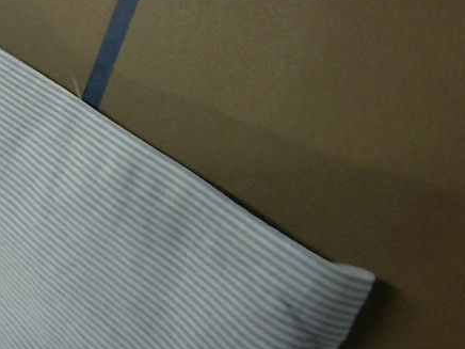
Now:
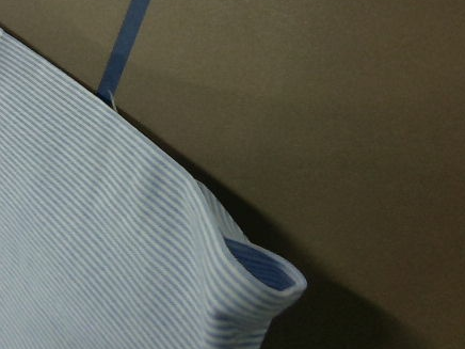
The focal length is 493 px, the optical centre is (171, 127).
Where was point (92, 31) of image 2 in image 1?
[73, 35]
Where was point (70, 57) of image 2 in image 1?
[50, 63]
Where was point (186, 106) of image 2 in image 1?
[176, 118]
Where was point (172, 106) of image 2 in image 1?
[160, 118]
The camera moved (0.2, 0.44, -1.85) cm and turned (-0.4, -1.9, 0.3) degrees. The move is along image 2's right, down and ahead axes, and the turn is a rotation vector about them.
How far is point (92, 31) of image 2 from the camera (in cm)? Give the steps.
Same point in image 1: (73, 35)
Lens distortion: small
Corrected for the turn = (73, 35) rotated by (0.4, 1.9, -0.3) degrees = (89, 32)
Parallax in x = 89 - 92 = -3 px, too small to triangulate
Depth: about 24.3 cm
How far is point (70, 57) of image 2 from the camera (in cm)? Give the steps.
Same point in image 1: (50, 63)
Lens distortion: small
Corrected for the turn = (50, 63) rotated by (0.4, 1.9, -0.3) degrees = (67, 61)
Parallax in y = 61 - 57 = 4 px, too small to triangulate
Depth: about 24.9 cm
